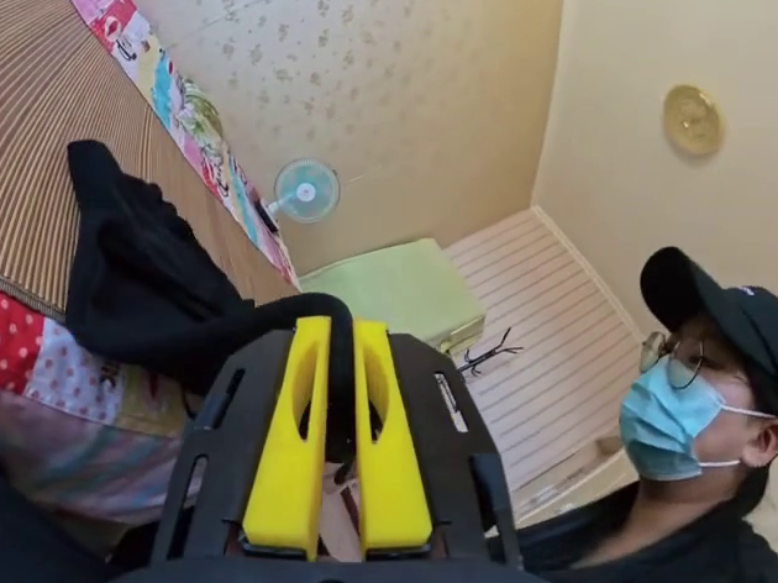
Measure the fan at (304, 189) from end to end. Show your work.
Actual size ≈ 42.0 cm
Edge pixels: (299, 221), (310, 159)
Size in the image = √((310 − 299)² + (221 − 159)²) = 63 px
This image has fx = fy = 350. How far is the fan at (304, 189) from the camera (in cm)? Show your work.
Distance = focal length × actual size / size in the image = 350 × 42.0 / 63 = 233.3 cm
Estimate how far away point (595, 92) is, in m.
1.946
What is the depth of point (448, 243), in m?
3.802
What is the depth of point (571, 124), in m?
2.413
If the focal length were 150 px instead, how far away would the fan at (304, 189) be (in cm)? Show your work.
Distance = focal length × actual size / size in the image = 150 × 42.0 / 63 = 100.0 cm
